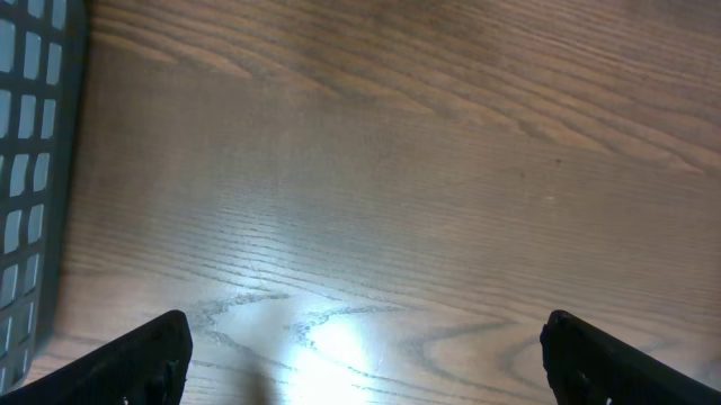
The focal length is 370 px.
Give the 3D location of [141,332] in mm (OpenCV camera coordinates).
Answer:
(-50, 29, 82)

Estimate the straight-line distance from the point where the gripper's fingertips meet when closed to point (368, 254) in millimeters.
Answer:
243

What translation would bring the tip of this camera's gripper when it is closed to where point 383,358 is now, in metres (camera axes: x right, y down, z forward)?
(0.021, 0.117, 0.258)

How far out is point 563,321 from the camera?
8.5cm

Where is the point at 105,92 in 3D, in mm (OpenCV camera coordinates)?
(-208, -89, 292)

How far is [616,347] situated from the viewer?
7.1 cm

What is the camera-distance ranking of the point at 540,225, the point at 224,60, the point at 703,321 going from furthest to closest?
the point at 703,321
the point at 540,225
the point at 224,60

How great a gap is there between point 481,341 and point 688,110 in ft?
1.006

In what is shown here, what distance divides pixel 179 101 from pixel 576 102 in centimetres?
35.5

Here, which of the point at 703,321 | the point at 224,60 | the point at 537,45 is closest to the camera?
the point at 224,60

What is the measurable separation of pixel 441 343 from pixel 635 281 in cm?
21.5

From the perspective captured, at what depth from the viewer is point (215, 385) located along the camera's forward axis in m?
0.336

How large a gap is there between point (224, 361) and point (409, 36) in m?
0.336

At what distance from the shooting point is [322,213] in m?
0.327

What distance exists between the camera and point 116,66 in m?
0.291

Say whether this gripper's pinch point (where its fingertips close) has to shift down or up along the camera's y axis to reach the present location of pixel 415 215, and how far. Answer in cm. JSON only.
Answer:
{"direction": "up", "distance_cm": 2.2}

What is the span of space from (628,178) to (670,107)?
0.080m

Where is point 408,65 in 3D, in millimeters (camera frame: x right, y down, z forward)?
(39, -120, 319)

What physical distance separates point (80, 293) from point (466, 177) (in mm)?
354

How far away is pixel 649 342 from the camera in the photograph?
38.9 centimetres

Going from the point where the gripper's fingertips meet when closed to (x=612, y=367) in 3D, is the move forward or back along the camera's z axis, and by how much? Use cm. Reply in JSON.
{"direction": "back", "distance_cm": 2.8}

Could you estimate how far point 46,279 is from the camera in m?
0.281

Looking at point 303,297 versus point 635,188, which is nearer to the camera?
point 303,297

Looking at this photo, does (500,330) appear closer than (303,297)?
No

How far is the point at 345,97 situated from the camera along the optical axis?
31.6 centimetres

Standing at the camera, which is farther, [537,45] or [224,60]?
[537,45]

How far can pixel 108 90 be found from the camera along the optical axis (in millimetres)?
292
